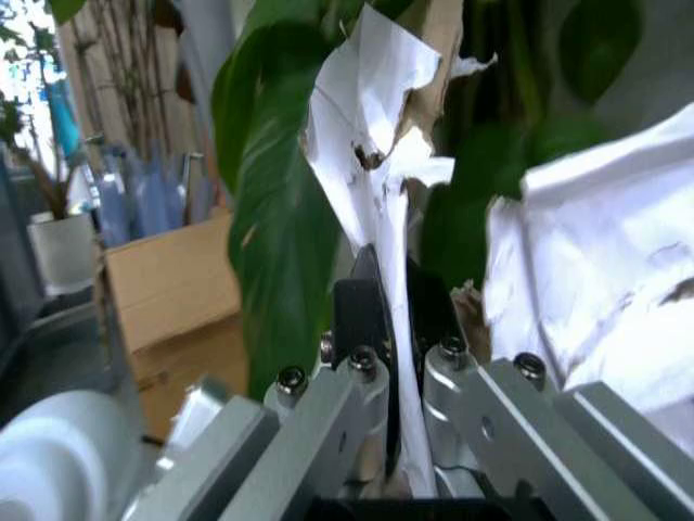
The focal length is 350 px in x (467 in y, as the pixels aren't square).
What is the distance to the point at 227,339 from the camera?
2.940 feet

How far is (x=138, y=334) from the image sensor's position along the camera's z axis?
2.432 ft

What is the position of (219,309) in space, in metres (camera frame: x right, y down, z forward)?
(-0.283, 0.081, 0.815)

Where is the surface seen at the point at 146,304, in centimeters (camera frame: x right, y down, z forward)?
(-42.0, 6.6, 75.5)

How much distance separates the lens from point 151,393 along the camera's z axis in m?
0.819

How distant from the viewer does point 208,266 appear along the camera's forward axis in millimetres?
820

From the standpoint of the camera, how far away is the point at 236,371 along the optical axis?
910mm

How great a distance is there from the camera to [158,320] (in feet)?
2.495

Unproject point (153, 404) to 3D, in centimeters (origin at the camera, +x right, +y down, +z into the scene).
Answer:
(-44.3, 24.9, 82.2)

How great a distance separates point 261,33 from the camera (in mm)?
319

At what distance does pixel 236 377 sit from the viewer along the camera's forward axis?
0.908m

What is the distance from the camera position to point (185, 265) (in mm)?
800
